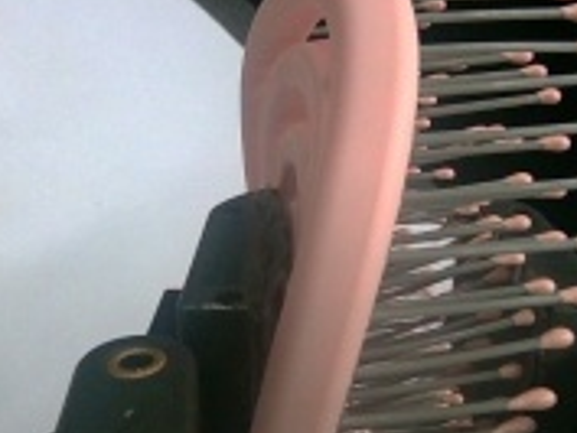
Give me the depth of the spot at pixel x=226, y=50.
=> I'd say 0.491 m.
Guess how far the spot at pixel x=379, y=27 is from the lens.
=> Its depth is about 0.069 m.
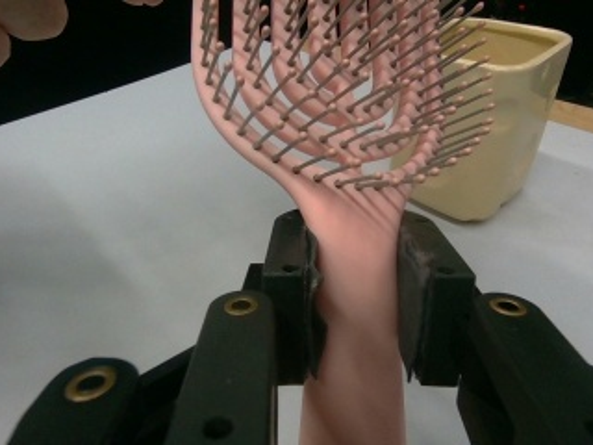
Give me the depth of the spot at pixel x=449, y=186.
=> I'd say 0.255 m.
Guess how far the spot at pixel x=508, y=292 is from the lens.
=> Its depth is about 0.227 m.
